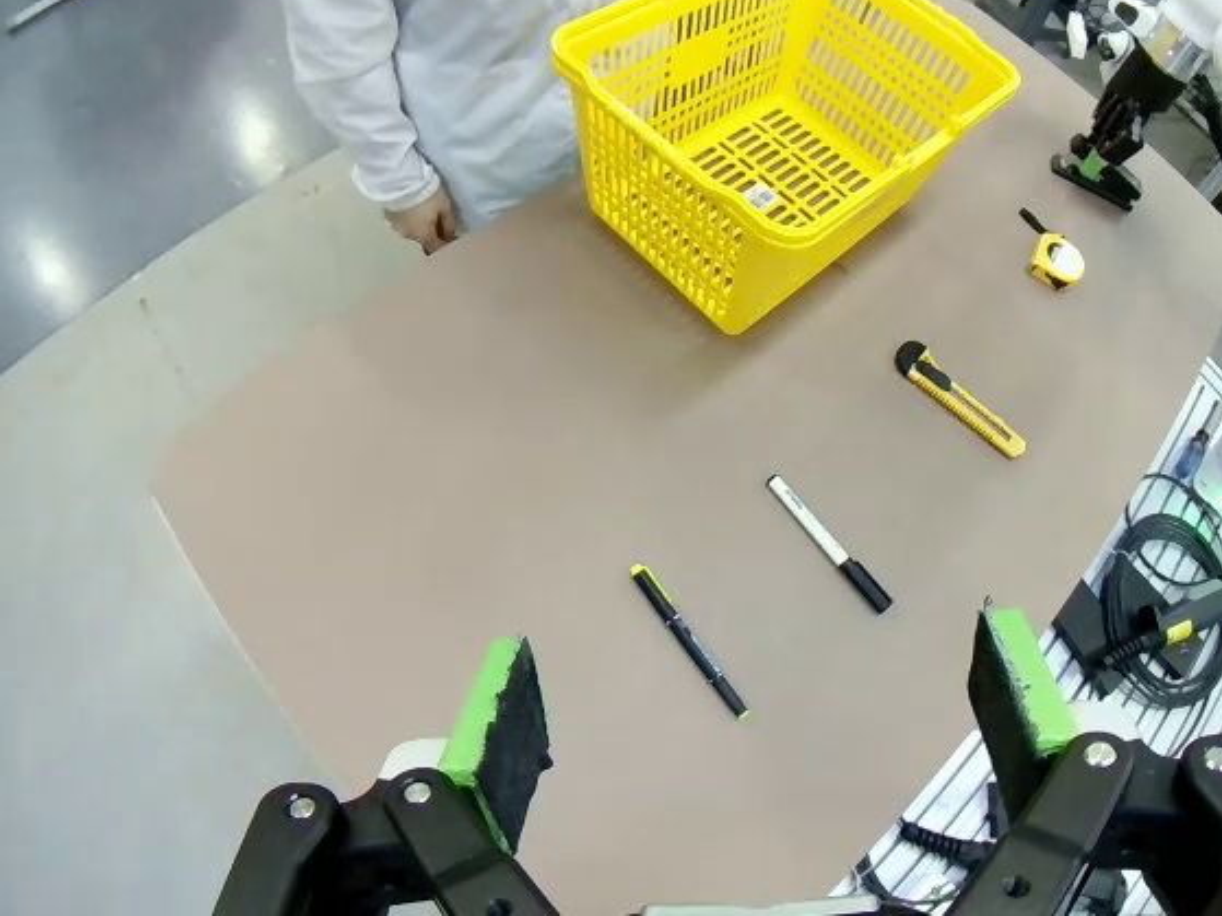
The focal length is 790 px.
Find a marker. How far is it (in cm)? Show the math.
Pixel: (842, 560)
Edge pixels: (770, 477), (886, 608)
Size in pixels = sqrt((886 - 770)**2 + (608 - 477)**2) = 175 px
Real size ~ 13.7 cm
Depth = focal length * real size / size in pixels = 790 * 13.7 / 175 = 61.8 cm
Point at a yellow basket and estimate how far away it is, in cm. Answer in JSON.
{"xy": [766, 106], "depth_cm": 80.8}
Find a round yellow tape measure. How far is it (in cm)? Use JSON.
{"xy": [1056, 261], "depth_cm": 76.6}
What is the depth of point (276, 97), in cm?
189.5
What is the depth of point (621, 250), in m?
0.698
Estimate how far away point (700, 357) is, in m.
0.662
